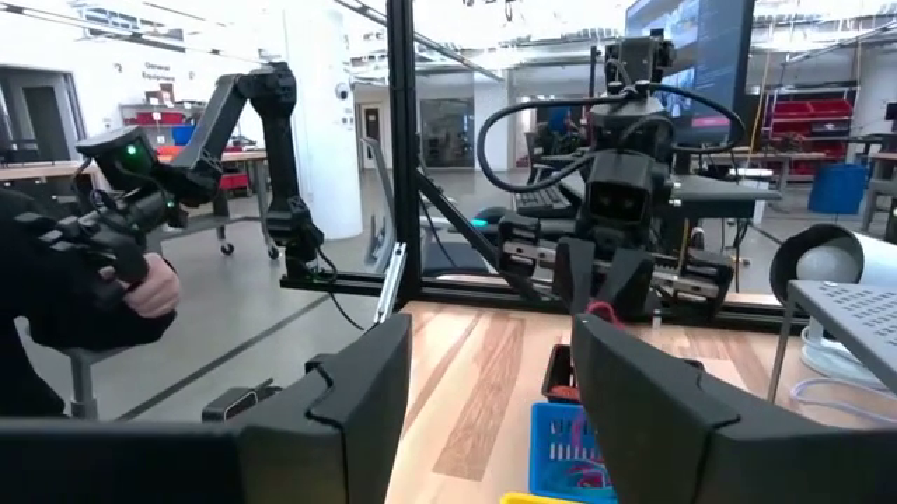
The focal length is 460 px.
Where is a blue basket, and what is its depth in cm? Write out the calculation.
Position in the image: (838, 181)
Edges: (835, 213), (839, 164)
Span in the image = sqrt((839 - 835)^2 + (213 - 164)^2) = 49 px
True span ≈ 52.8 cm
Distance from the camera = focal length * true span / span in the image = 460 * 52.8 / 49 = 495.7 cm
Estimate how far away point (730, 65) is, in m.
0.888
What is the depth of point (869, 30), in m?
4.428
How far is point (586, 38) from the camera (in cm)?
493.2
